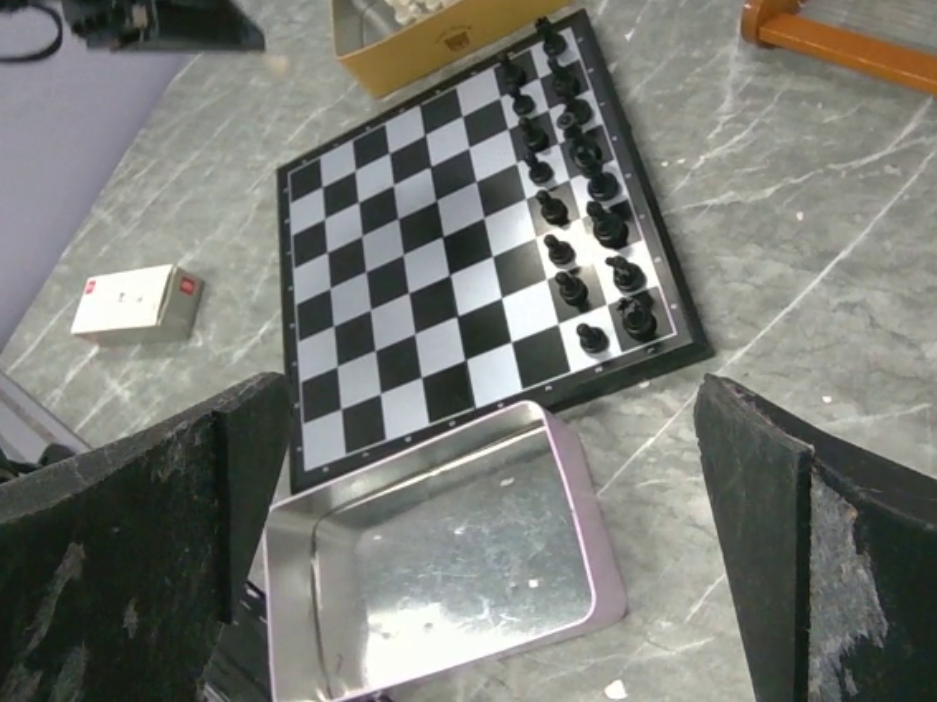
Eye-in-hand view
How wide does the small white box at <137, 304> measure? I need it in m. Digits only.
0.061
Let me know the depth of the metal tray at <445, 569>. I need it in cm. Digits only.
41.6
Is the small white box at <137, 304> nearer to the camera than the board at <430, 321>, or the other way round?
board
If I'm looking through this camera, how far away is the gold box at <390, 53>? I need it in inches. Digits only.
22.1
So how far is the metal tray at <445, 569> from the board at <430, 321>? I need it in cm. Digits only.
15.4
